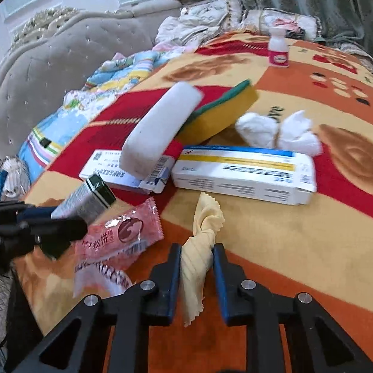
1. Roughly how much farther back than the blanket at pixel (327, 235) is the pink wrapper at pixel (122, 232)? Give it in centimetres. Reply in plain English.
The pink wrapper at pixel (122, 232) is farther by 3.6 cm.
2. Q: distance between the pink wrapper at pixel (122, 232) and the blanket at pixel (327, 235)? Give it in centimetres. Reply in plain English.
It's about 17.2 cm.
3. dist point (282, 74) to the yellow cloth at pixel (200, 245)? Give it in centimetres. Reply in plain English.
About 38.4 cm apart.
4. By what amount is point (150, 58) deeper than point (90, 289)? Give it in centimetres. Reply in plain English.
My estimate is 59.0 cm.
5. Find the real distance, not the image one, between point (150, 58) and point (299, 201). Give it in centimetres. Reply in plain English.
It comes to 89.6 cm.
